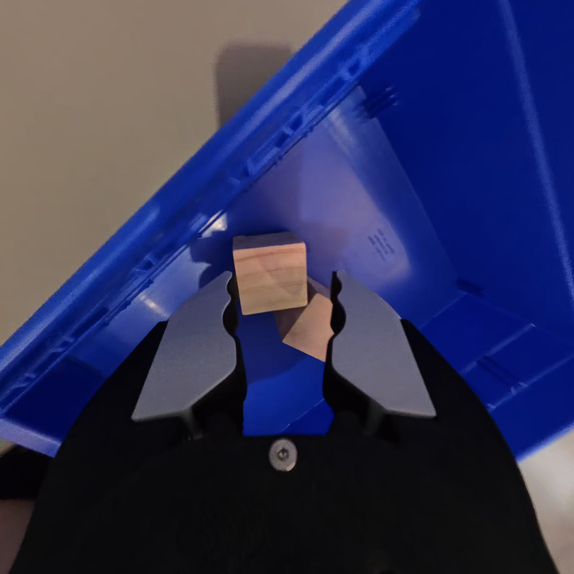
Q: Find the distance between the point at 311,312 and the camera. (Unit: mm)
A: approx. 146 mm
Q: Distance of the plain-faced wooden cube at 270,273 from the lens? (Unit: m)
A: approx. 0.131 m
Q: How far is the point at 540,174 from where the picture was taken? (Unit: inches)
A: approx. 3.9 in
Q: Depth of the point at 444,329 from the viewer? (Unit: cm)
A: approx. 20.2 cm
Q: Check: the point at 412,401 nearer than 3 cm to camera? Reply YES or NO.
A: NO
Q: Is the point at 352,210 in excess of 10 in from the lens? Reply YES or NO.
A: NO
